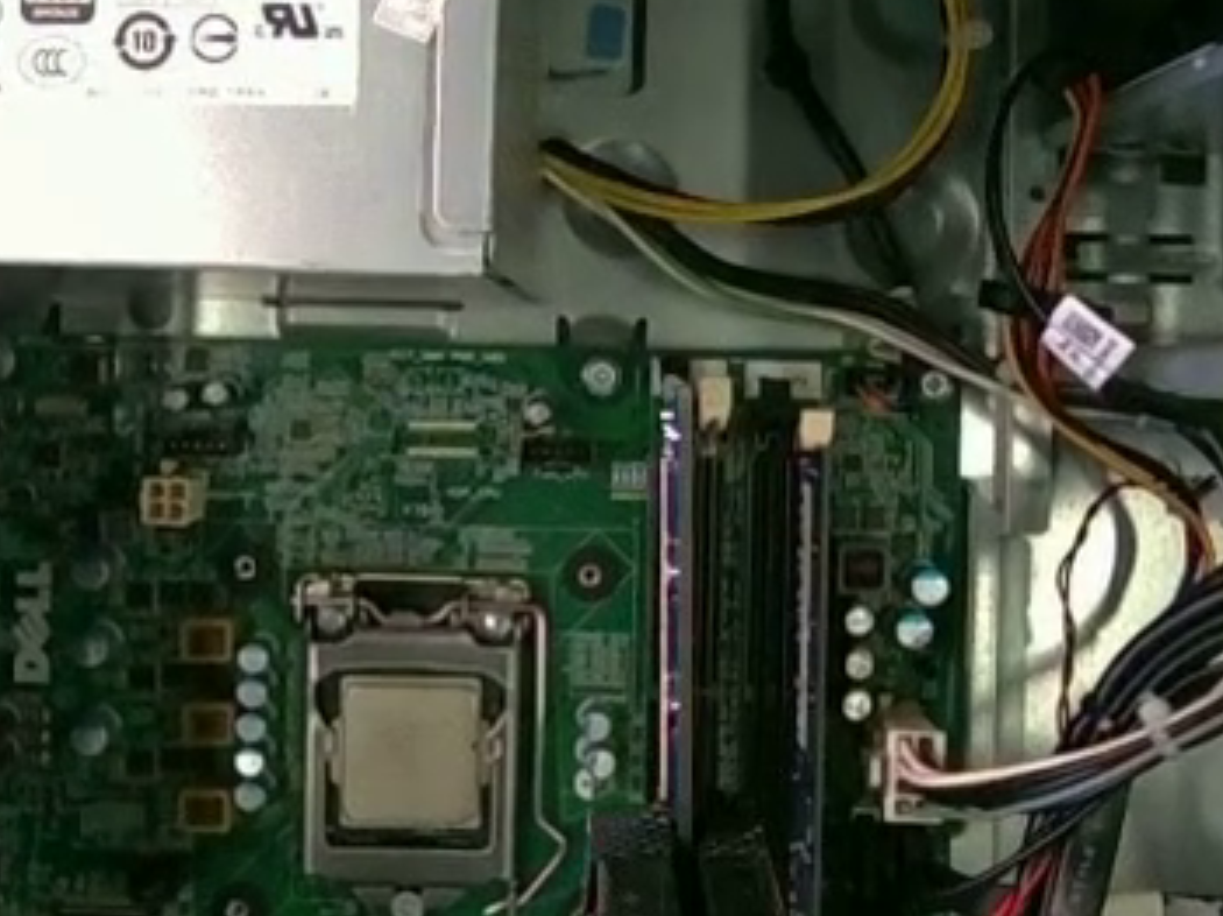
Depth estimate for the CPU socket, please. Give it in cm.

29.4cm.

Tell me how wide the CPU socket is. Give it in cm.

4.6cm.

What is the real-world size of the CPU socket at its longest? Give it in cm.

6.5cm.

